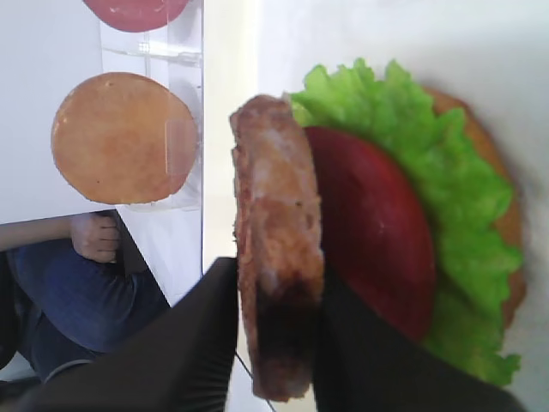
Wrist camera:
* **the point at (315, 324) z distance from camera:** 9.6 cm
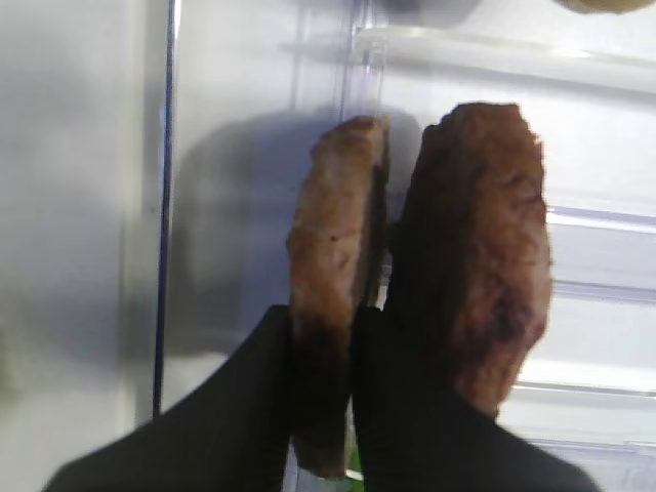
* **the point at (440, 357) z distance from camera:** 10.3 cm
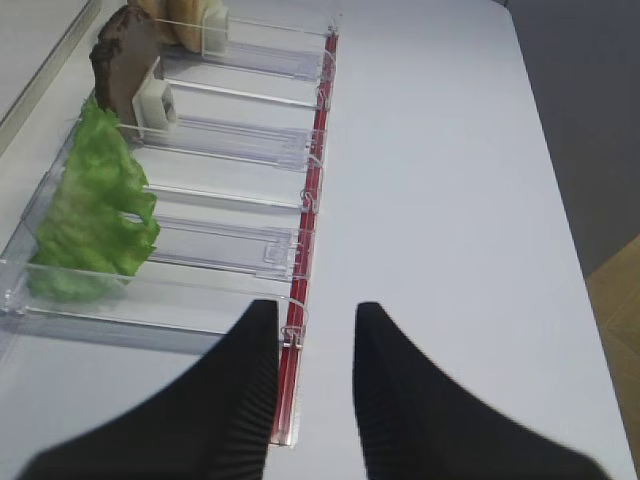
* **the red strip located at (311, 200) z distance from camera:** 36.9 cm
